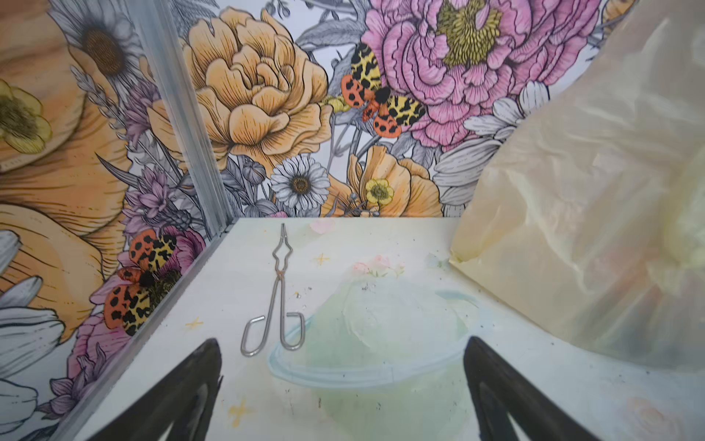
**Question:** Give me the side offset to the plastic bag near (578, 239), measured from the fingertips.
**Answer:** right 23.2 centimeters

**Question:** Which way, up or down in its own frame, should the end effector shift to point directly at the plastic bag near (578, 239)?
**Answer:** down

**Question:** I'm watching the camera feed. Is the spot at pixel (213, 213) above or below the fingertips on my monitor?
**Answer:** above

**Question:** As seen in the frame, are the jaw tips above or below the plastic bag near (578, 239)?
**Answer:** below

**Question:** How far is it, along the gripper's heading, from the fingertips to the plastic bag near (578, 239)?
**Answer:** 14.0 centimeters

